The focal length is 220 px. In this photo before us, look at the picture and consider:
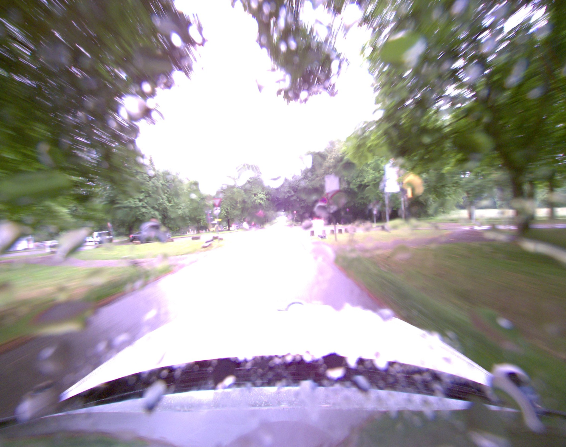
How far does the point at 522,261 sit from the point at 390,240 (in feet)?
21.0

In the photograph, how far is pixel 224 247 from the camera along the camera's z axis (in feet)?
46.1

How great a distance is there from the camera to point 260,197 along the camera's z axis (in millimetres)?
50376

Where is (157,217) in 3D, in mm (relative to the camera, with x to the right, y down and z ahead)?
(-21579, -975, 38018)

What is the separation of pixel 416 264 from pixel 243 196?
150ft

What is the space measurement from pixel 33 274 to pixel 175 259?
666cm

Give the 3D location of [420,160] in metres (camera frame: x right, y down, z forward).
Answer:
(7.13, -3.25, 11.59)

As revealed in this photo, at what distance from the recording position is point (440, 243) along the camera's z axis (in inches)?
420

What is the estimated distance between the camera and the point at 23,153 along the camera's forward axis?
23.0ft

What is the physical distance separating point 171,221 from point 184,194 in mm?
6750

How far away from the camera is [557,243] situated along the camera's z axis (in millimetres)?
8844

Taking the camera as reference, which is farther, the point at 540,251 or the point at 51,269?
the point at 51,269

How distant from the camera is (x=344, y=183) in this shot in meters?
45.2

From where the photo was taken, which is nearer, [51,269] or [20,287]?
[20,287]

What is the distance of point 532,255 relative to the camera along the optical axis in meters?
6.98

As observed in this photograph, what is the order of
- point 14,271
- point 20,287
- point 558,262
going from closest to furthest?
1. point 558,262
2. point 20,287
3. point 14,271

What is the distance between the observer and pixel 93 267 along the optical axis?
11.4m

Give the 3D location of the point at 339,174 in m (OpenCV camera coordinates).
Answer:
(11.70, -10.13, 46.04)

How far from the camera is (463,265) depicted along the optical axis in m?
6.58

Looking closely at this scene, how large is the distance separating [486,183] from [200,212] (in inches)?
1765

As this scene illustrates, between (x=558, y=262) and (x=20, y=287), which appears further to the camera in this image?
(x=20, y=287)

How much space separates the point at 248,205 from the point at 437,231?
40775 millimetres

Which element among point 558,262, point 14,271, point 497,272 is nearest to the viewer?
point 497,272
